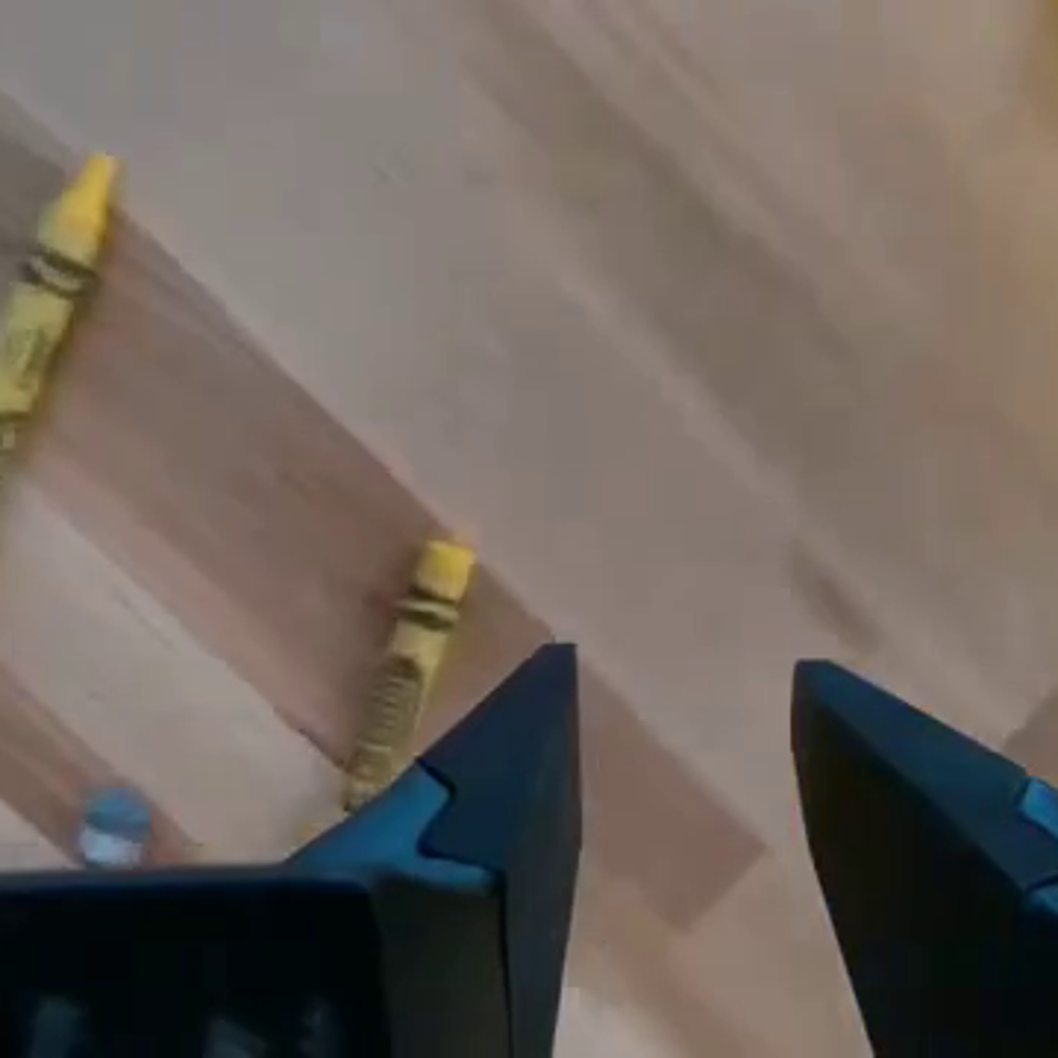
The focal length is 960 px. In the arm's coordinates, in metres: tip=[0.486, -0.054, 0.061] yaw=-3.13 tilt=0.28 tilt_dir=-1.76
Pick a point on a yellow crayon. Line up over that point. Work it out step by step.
Yellow crayon: pixel (57, 268)
Where the gripper would land: (658, 604)
Offset right in the image: about -0.099 m
Offset up in the image: about 0.057 m
Image right, in the arm's axes = (cos(yaw), sin(yaw)) = (cos(-3.13), sin(-3.13)) = (-1.000, -0.012)
Image up, in the arm's axes = (-sin(yaw), cos(yaw)) = (0.012, -1.000)
Move = offset right * image right + offset up * image up = -0.099 * (-1.000, -0.012) + 0.057 * (0.012, -1.000) = (0.100, -0.056) m
Target = tip + move = (0.486, -0.054) + (0.100, -0.056) = (0.586, -0.110) m
Distance to move = sqrt(0.100^2 + (-0.056)^2) = 0.115 m
Lined up to begin with (within 0.02 m)? 0.115 >= 0.02, so no
